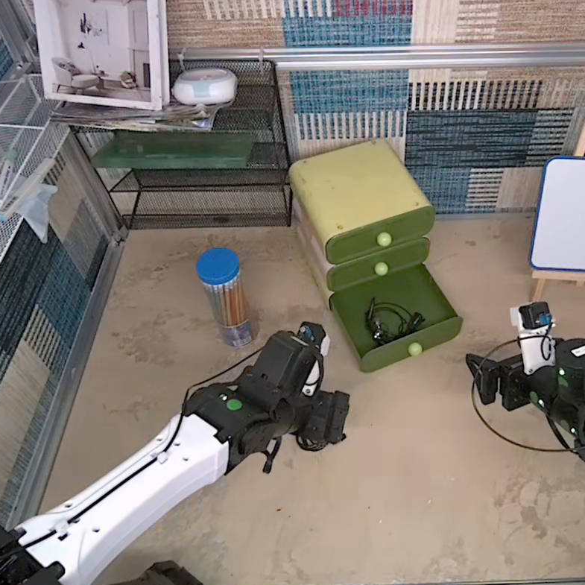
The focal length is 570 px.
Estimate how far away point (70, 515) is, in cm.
45.1
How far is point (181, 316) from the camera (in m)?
1.079
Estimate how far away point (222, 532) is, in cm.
83.4
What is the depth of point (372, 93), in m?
1.047
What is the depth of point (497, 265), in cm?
116.7
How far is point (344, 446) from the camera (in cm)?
92.3
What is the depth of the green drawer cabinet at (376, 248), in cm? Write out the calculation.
Endpoints: (341, 141), (412, 354)
Real span: about 40.4 cm
Apparent span = sqrt((412 - 341)^2 + (354 - 141)^2) = 225 px
Distance from the camera = focal length * real span / apparent span = 570 * 40.4 / 225 = 102.3 cm
